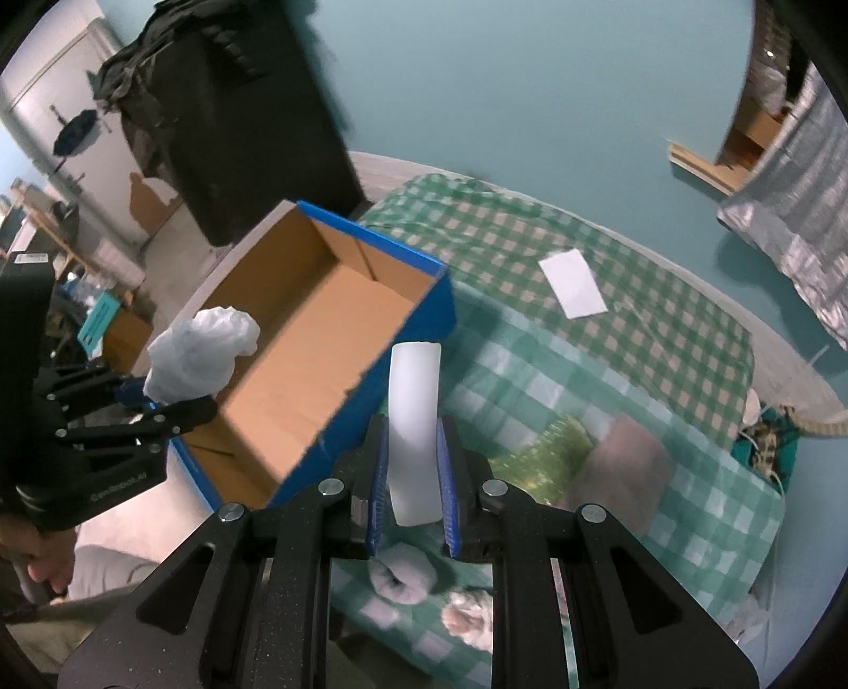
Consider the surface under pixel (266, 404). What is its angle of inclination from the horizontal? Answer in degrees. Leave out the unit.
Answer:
1
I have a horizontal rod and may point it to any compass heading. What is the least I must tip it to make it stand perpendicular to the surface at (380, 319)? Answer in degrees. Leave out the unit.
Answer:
90
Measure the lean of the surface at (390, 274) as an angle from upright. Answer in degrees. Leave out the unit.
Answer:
0
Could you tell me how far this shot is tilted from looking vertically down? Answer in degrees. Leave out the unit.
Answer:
26
